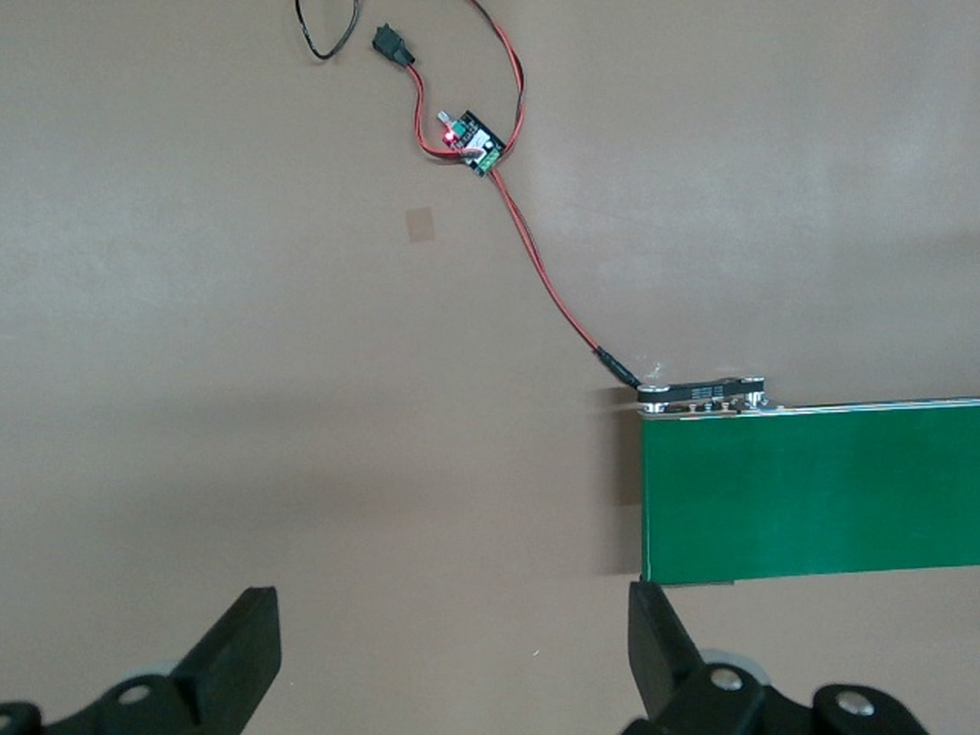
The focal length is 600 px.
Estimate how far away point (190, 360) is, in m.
0.553
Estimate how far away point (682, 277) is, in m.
0.557
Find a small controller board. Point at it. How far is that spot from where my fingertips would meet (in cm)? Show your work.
Where the fingertips would meet: at (457, 598), depth ≈ 16.4 cm
Small controller board: at (464, 133), depth ≈ 52.5 cm
Forward = object depth - fingertip depth = 52.5 - 16.4 = 36.1 cm
Right of the fingertips ≈ -1.6 cm
Down from the fingertips ≈ -27.5 cm
Total distance = sqrt(forward^2 + right^2 + down^2) = sqrt(36.1^2 + (-1.6)^2 + (-27.5)^2) = 45.4 cm
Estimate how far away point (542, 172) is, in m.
0.541
